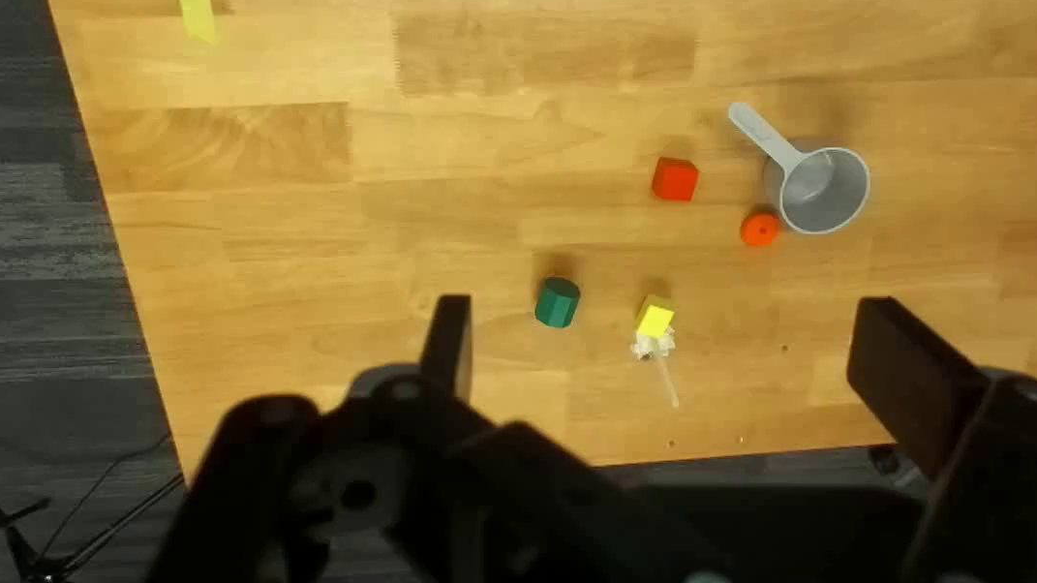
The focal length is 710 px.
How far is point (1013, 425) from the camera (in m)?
0.101
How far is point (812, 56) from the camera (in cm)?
66.2
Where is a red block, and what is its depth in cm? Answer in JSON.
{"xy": [676, 174], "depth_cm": 66.6}
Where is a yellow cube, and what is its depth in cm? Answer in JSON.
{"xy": [655, 318], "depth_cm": 73.1}
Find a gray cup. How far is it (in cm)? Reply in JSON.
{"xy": [818, 179], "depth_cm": 71.2}
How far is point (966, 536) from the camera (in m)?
0.075
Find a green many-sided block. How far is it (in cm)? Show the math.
Position in the image: (560, 293)
Edges: (550, 325), (563, 279)
Span in the image = √((563 − 550)² + (325 − 279)²) = 48 px
Real span ≈ 4.8 cm
Depth = focal length × real span ÷ span in the image = 710 × 4.8 ÷ 48 = 71.0 cm
